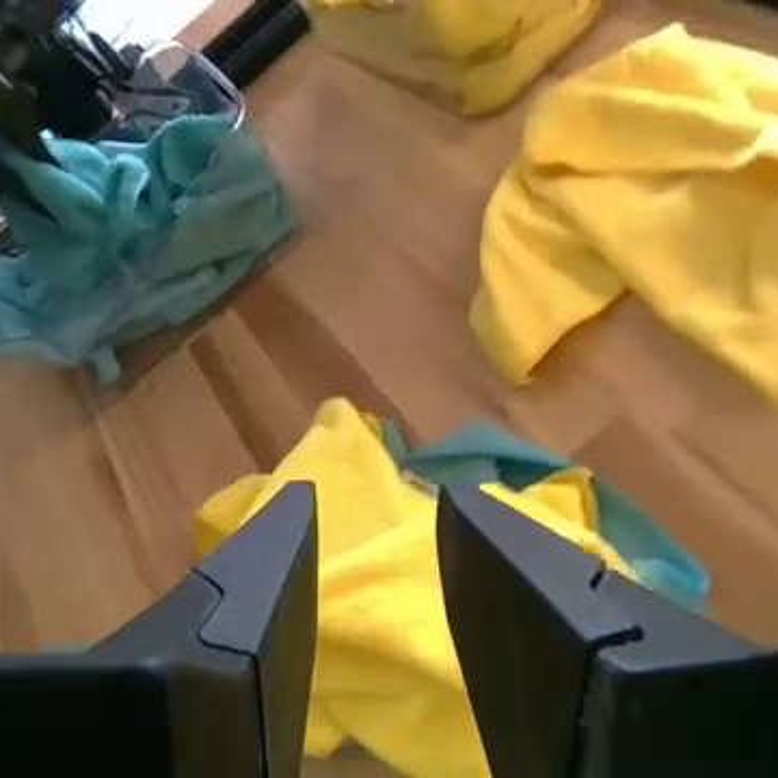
Best lateral move for the gripper to clear the yellow microfiber towel at pixel (649, 195): left.
The yellow microfiber towel at pixel (649, 195) lies, in relation to the teal microfiber towel at pixel (169, 206), on the right side of it in the image.
